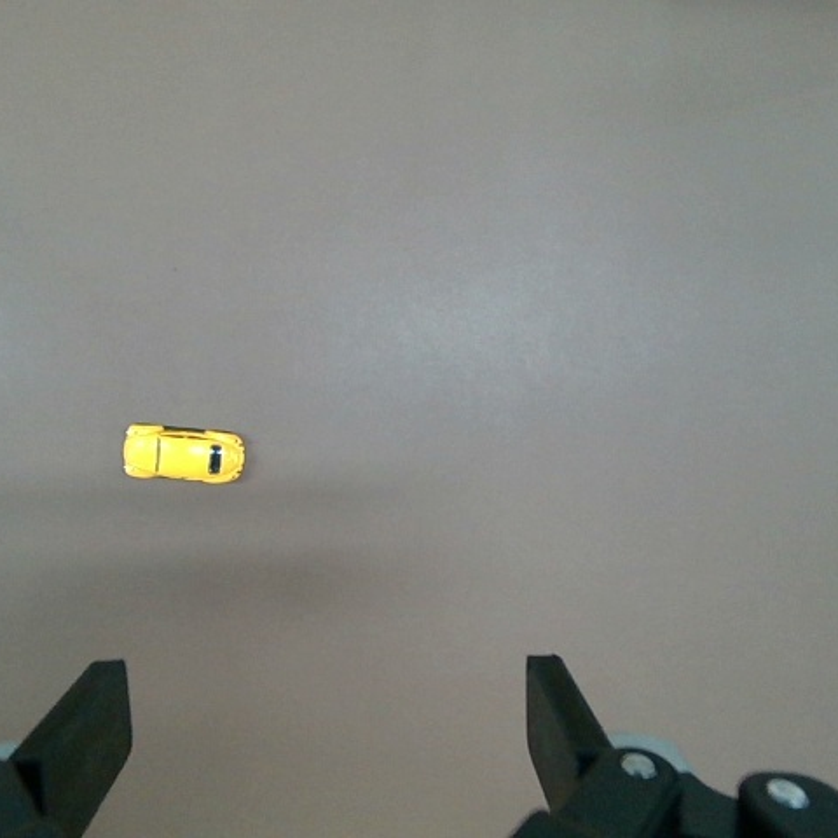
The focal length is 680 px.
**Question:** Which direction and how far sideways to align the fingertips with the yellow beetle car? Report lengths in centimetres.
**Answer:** For the fingers to line up with the yellow beetle car, the hand should shift 16 centimeters left.

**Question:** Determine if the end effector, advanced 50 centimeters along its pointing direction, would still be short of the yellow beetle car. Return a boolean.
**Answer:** false

